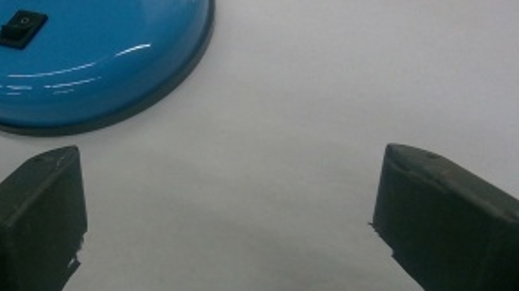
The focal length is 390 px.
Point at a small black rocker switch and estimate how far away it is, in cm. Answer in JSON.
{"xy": [18, 25], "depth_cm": 16.7}
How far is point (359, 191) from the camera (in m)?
0.146
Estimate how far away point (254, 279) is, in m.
0.133
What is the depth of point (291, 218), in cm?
14.3
